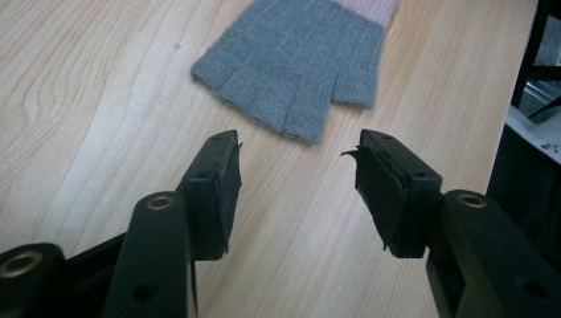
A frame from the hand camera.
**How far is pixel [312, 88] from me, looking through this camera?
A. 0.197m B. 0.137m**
A

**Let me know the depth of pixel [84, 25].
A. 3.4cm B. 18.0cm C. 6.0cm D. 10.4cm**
B

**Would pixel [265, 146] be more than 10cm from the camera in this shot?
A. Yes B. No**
A

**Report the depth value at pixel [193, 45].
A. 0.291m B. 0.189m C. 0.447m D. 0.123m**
B

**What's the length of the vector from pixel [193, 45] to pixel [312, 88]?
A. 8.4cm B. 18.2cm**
A

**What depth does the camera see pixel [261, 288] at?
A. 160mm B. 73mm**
A

